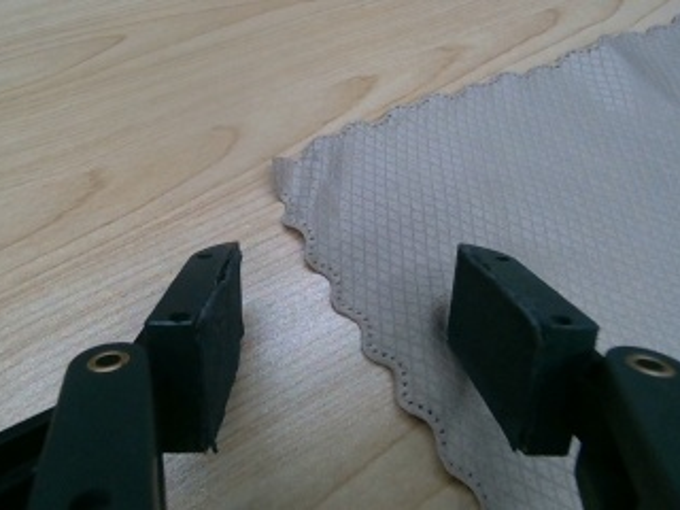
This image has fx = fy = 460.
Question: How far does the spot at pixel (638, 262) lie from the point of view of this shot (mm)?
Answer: 125 mm

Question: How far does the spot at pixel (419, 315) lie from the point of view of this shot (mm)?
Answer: 112 mm

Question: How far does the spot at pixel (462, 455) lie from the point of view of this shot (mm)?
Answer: 96 mm

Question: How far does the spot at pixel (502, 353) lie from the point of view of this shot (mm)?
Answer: 77 mm

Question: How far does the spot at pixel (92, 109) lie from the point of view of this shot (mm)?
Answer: 140 mm

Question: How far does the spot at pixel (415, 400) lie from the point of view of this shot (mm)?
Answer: 101 mm

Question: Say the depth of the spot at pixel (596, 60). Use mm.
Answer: 168 mm

